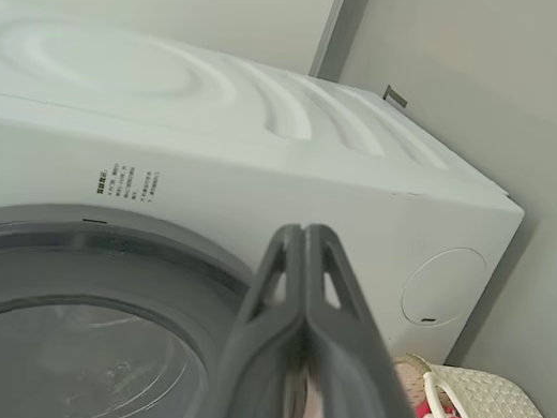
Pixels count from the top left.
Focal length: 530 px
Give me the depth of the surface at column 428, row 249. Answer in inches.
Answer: 19.8 inches
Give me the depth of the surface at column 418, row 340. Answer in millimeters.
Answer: 549 millimeters
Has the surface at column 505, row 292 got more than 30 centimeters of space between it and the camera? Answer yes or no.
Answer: Yes
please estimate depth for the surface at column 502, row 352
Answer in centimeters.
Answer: 56.3 centimeters
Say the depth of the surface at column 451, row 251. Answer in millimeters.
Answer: 511 millimeters
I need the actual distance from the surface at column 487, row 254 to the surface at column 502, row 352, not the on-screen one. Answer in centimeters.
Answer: 12.3 centimeters
